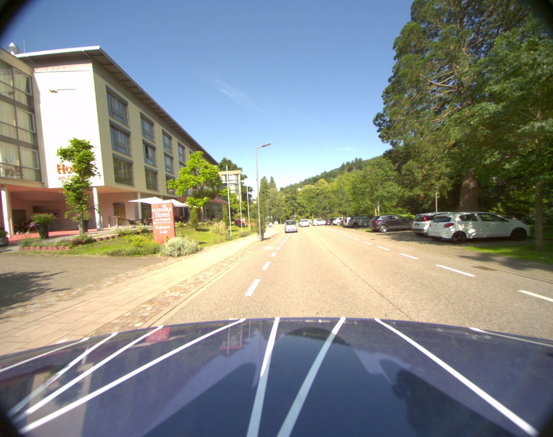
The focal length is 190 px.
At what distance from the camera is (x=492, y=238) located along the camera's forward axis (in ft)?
29.8

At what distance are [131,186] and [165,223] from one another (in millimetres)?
12851

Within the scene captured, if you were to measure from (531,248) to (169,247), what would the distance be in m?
15.0

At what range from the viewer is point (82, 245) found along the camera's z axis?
30.7 feet

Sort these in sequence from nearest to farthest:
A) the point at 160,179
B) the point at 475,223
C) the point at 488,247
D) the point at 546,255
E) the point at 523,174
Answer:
the point at 523,174
the point at 546,255
the point at 488,247
the point at 475,223
the point at 160,179

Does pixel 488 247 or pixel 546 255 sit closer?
pixel 546 255

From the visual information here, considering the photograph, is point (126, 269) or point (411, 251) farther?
point (411, 251)

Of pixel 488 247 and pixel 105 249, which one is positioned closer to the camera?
pixel 488 247

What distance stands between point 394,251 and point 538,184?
4.79m

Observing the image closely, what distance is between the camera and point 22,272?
640 cm

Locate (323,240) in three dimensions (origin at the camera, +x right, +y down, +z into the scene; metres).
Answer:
(3.46, 1.47, 14.73)

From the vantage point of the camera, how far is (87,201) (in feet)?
36.2

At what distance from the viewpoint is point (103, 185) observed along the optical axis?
51.9ft

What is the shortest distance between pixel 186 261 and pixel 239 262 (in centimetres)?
240

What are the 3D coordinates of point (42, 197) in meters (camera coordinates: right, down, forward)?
(-21.13, -2.09, 17.46)

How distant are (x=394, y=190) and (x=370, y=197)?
3.23 metres

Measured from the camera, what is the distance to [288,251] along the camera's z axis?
1022 centimetres

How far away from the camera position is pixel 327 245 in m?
11.7

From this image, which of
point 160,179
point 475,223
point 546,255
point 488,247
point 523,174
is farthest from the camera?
point 160,179

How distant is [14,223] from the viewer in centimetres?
1603

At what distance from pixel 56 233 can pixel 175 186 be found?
10276mm

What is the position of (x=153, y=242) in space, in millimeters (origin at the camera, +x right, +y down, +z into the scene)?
(-7778, 1354, 12209)

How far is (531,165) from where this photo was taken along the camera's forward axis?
18.1 ft
